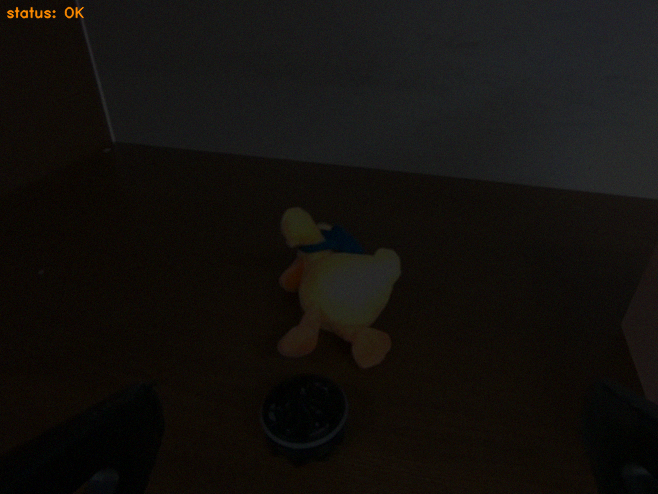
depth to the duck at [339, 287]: 32.0 centimetres
